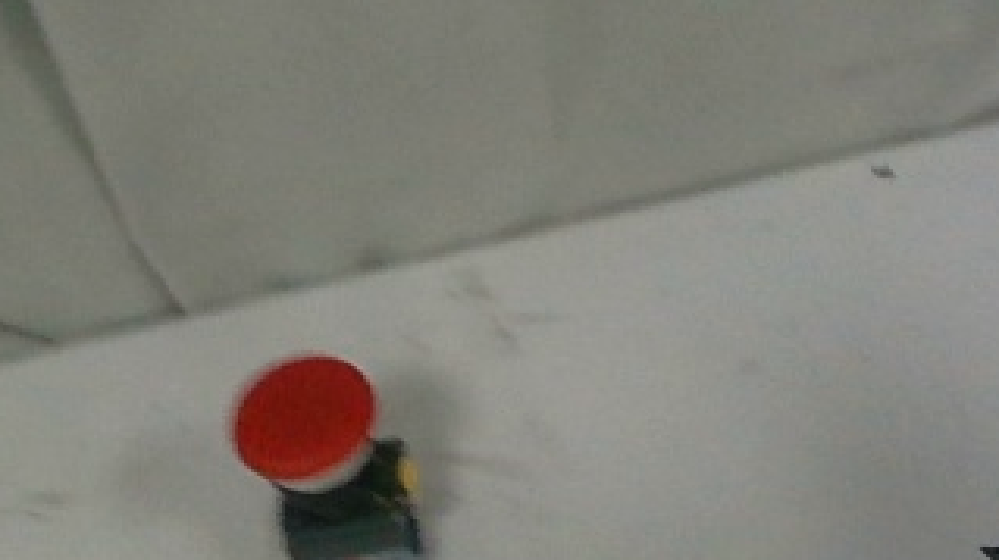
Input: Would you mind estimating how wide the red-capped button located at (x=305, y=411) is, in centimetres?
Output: I'd say 3.5 centimetres.
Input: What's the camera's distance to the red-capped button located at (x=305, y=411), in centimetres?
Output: 31.3 centimetres from the camera.
